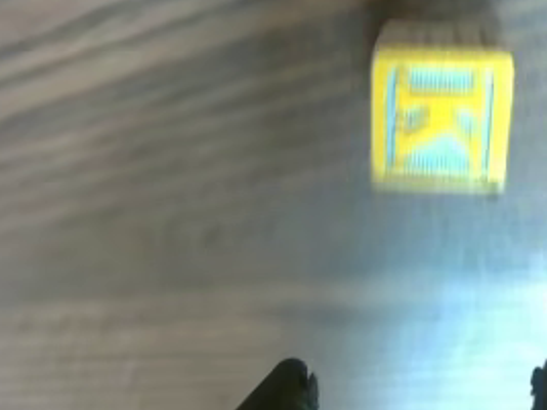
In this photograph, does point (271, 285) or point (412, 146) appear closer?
point (412, 146)

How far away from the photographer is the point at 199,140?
18.6cm

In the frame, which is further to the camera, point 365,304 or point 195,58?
point 365,304

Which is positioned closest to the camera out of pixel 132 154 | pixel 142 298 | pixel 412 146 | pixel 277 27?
pixel 412 146

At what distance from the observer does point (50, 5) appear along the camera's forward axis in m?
0.179

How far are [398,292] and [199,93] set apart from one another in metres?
0.079

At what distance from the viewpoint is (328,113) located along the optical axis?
0.573ft

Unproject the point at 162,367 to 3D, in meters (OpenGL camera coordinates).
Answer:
(-0.033, -0.051, -0.224)

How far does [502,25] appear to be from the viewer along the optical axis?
0.507ft

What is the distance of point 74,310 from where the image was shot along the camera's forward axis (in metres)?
0.221

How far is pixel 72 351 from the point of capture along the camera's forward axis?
0.229 metres

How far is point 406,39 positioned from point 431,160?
0.113 feet

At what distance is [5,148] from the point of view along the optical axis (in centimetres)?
20.0

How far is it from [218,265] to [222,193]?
23 millimetres

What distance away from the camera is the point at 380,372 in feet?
0.684

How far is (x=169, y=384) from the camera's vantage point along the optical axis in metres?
0.227

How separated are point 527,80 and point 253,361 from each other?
0.120 m

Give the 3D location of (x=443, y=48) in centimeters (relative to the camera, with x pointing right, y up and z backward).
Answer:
(3.5, 3.2, -13.3)

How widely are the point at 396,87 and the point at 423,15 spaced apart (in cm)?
3.4

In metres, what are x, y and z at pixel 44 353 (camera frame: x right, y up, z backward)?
(-0.070, -0.046, -0.231)

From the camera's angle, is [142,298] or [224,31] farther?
[142,298]

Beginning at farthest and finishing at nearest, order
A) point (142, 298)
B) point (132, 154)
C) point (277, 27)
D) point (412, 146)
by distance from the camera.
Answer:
point (142, 298) → point (132, 154) → point (277, 27) → point (412, 146)

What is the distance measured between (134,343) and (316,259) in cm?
6.6
